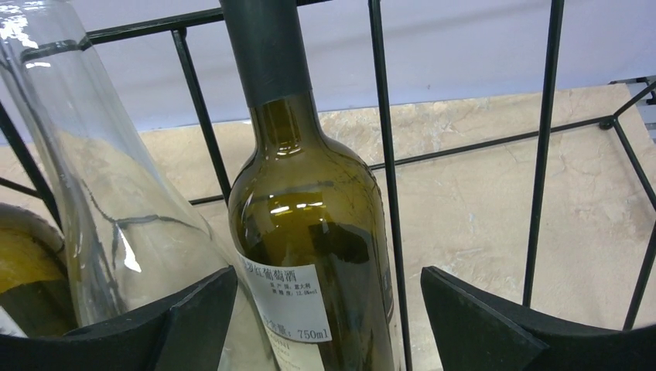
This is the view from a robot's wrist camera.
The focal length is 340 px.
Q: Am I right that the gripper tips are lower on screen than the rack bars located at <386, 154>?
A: yes
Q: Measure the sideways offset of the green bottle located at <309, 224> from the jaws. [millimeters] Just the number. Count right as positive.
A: -7
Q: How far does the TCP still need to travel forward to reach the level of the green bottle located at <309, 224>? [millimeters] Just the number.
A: 7
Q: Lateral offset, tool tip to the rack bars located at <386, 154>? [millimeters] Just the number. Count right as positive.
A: 30
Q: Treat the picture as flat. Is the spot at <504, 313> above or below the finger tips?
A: below
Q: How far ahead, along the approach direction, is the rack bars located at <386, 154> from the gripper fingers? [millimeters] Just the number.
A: 53
